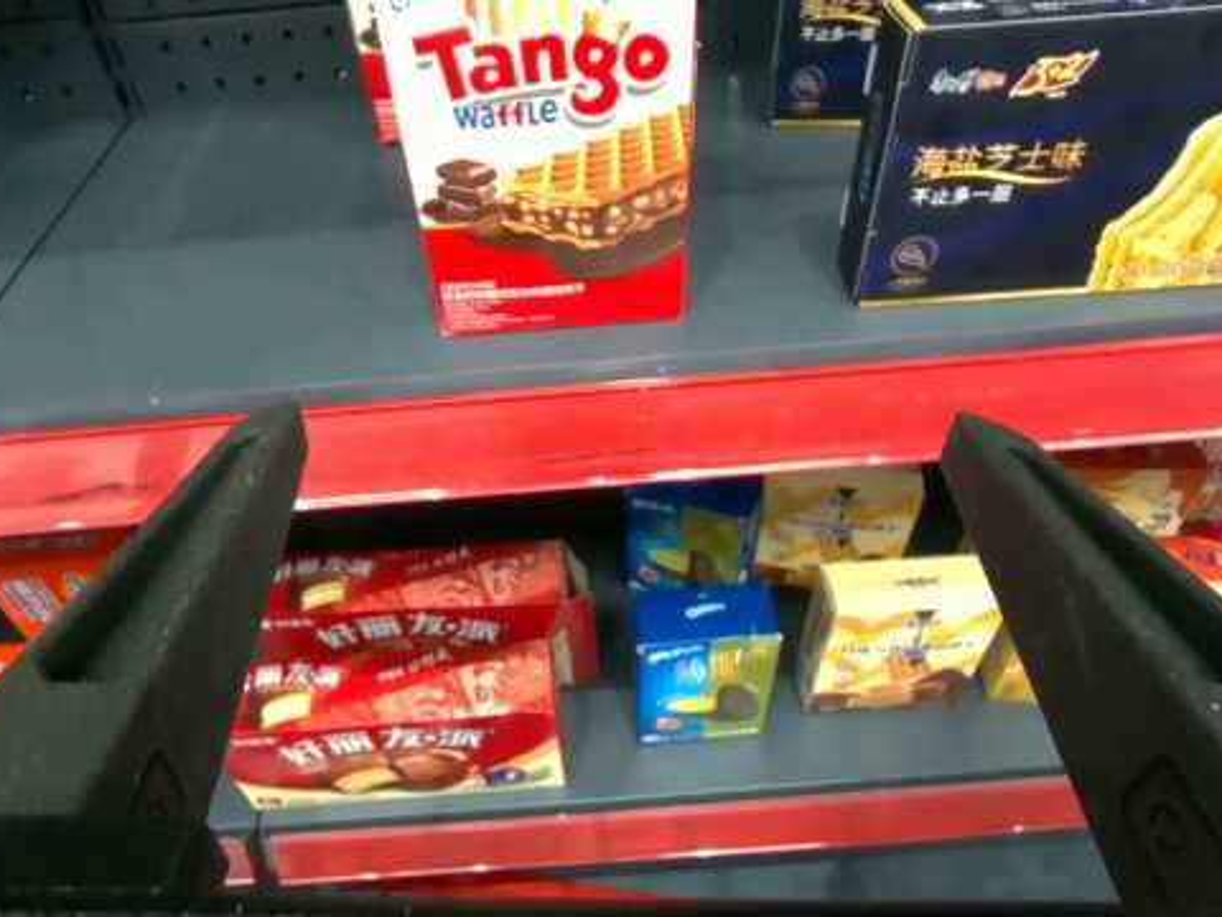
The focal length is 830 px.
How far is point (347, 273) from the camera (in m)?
0.34
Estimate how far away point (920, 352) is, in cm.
30.0
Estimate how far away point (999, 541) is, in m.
0.11
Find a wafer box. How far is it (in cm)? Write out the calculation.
Pixel: (543, 85)
Edge pixels: (408, 166), (688, 166)
Apparent span = 688 - 408 = 280 px
Physical span: about 8.9 cm
Depth = focal length * physical span / apparent span = 830 * 8.9 / 280 = 26.4 cm
